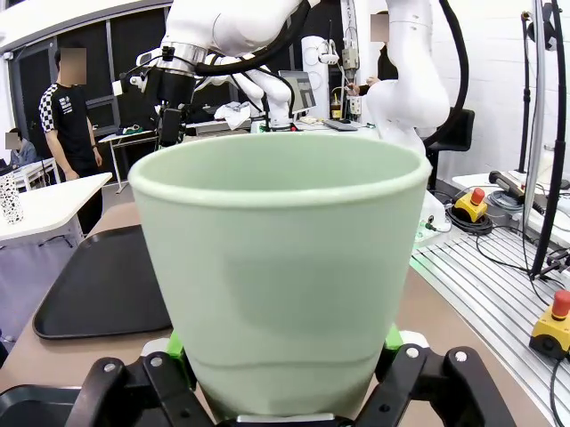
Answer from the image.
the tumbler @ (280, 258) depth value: 0.061 m
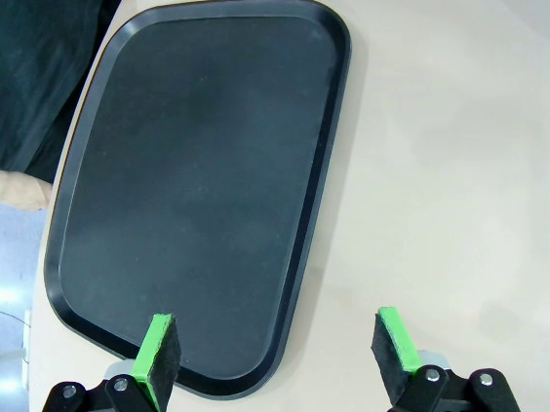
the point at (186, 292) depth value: 0.276 m
